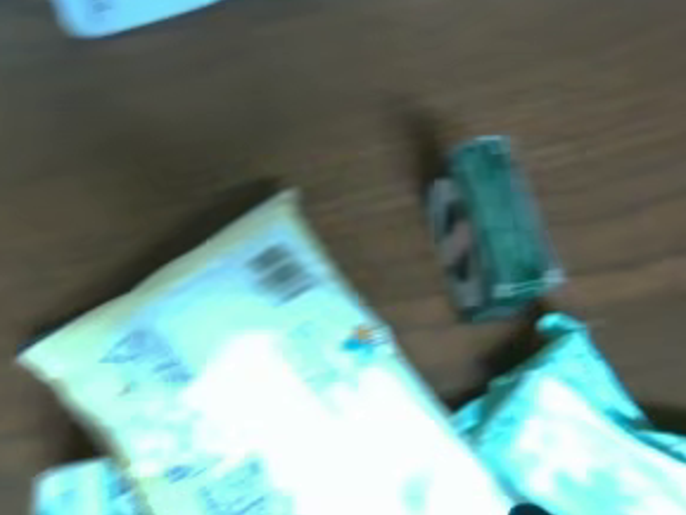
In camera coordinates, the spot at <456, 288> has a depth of 34.6 centimetres.
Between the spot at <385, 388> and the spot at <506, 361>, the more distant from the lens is the spot at <506, 361>.
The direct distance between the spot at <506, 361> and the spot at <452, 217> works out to 7.2 centimetres.
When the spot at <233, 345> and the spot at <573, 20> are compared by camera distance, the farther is the spot at <573, 20>.
